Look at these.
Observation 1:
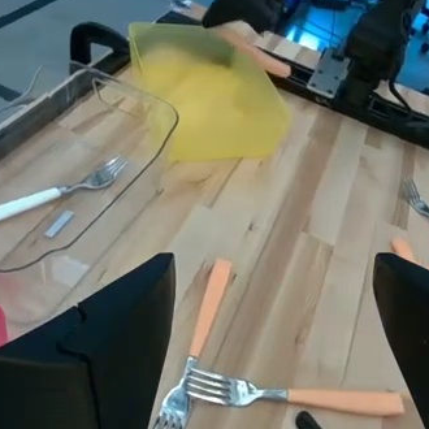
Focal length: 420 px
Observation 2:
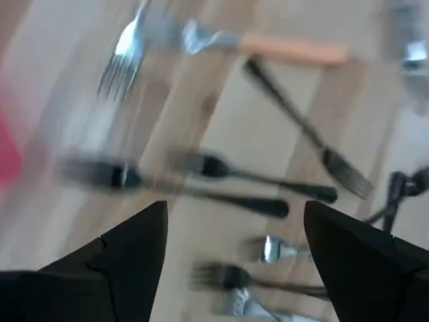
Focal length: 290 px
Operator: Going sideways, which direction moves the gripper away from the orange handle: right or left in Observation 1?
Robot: left
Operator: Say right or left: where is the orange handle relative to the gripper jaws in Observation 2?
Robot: right
